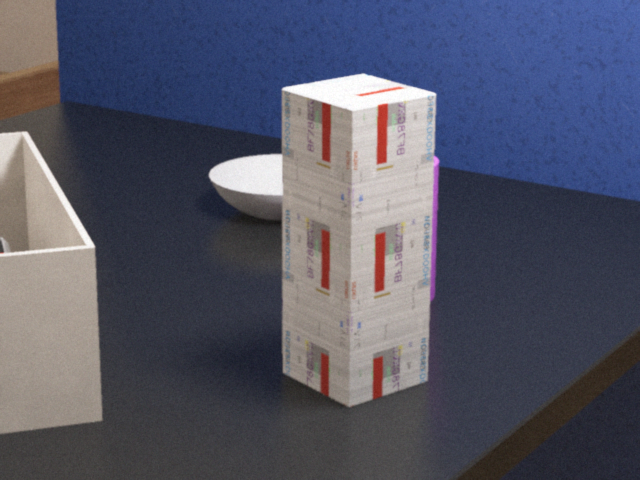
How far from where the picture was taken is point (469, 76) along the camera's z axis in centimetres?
156.0

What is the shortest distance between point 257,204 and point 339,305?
380 mm

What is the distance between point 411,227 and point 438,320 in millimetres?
176

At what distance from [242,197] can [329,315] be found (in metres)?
0.375

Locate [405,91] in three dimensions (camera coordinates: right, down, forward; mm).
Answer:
(56, -97, 1027)

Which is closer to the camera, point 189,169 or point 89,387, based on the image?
point 89,387

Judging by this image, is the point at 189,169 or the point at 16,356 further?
the point at 189,169

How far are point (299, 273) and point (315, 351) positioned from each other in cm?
5.4

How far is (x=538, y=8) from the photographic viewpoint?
59.02 inches

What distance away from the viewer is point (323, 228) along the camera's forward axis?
3.375ft

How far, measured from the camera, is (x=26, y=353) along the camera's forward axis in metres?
0.995

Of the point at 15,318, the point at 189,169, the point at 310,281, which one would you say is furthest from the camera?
the point at 189,169

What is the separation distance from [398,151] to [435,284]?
279mm

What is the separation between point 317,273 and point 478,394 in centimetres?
14.0

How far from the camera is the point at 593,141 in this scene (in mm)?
1505

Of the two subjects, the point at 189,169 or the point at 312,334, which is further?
the point at 189,169

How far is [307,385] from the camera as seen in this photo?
1.079 meters

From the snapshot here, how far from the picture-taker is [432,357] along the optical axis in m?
1.129

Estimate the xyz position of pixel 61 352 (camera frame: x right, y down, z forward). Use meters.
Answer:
(-0.165, 0.072, 1.002)

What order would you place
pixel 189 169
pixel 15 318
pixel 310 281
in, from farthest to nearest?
1. pixel 189 169
2. pixel 310 281
3. pixel 15 318

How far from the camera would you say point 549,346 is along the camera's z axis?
3.771ft

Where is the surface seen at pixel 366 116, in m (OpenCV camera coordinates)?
(0.029, -0.078, 0.989)

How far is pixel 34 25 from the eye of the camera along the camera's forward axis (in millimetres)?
4832
